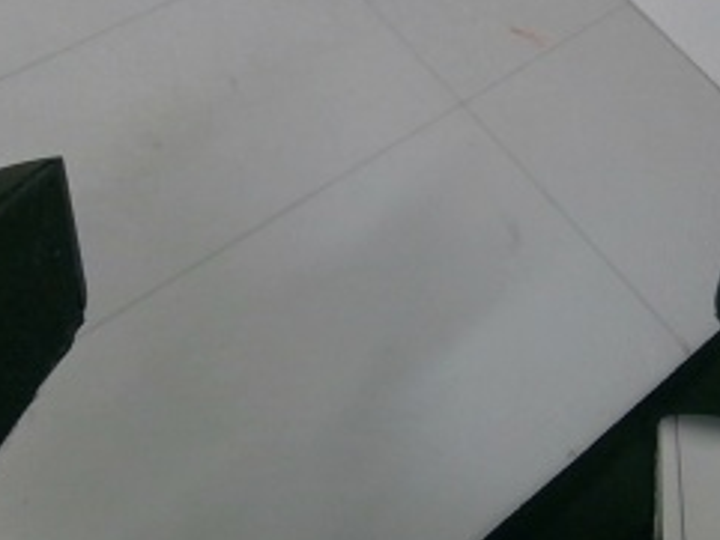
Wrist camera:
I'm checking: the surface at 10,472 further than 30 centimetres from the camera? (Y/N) N
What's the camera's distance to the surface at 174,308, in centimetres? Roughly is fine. 18
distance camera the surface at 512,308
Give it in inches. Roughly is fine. 8
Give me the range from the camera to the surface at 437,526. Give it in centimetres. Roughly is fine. 17
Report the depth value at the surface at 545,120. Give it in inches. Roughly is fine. 9
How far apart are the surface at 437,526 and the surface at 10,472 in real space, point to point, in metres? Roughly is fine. 0.11
